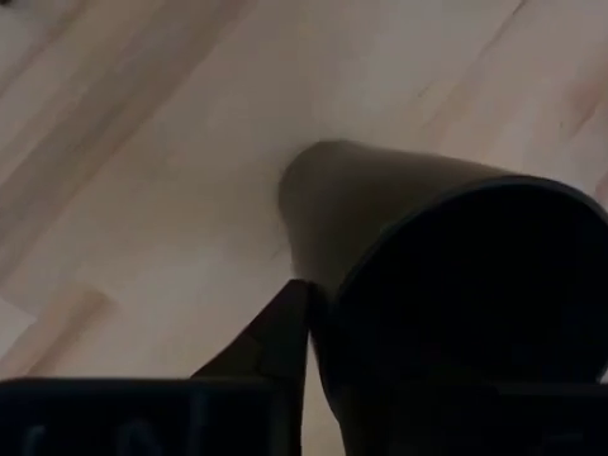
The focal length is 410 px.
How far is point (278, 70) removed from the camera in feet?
0.671

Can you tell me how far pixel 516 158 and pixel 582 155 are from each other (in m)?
0.059

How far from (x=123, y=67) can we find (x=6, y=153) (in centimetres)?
6.2

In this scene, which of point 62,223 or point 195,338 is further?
point 195,338

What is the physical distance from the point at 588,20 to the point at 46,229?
1.120 feet

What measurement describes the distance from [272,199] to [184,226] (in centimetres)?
4.7

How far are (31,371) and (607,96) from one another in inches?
15.08

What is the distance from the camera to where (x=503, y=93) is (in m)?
0.257

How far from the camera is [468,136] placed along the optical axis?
252mm

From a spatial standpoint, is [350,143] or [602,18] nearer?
[350,143]

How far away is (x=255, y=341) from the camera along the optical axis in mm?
69

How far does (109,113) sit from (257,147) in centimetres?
7.0

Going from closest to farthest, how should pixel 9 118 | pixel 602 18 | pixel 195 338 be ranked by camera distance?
pixel 9 118 < pixel 195 338 < pixel 602 18

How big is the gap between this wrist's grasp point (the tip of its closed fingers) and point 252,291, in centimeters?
11.1

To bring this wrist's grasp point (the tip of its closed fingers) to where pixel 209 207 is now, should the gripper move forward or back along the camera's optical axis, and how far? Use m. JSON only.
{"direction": "forward", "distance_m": 0.091}

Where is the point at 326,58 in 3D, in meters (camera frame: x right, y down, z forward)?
(0.011, -0.087, 0.213)

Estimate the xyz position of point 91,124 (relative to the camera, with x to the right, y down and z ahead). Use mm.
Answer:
(-95, -46, 177)

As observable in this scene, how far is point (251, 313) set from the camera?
0.711 ft

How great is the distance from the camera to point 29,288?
176 mm

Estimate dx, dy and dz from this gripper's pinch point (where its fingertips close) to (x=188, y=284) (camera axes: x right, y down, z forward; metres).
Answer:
(-0.062, 0.008, 0.093)

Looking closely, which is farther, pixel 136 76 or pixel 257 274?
pixel 257 274

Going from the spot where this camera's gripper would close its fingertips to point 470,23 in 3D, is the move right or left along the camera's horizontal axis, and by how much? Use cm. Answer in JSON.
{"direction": "right", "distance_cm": 9.2}

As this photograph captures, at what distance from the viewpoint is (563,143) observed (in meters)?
0.281

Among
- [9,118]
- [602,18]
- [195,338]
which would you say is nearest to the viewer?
[9,118]

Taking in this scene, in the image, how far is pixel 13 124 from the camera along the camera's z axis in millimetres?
166

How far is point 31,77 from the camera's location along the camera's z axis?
0.166m

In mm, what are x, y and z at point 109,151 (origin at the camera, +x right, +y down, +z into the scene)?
(-88, -35, 181)
